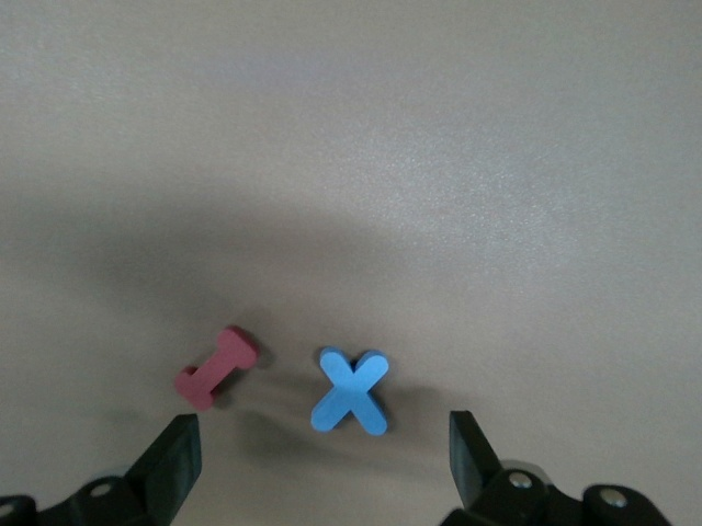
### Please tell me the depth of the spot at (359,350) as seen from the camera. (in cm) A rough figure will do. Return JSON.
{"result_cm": 16}

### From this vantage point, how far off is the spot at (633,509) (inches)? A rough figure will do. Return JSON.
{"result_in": 4}

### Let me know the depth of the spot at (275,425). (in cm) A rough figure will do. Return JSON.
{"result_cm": 17}

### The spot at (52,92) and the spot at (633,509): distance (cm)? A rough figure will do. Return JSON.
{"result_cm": 21}

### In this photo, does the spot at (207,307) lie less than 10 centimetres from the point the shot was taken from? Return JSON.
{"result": false}

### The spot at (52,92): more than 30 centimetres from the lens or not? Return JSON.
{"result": false}

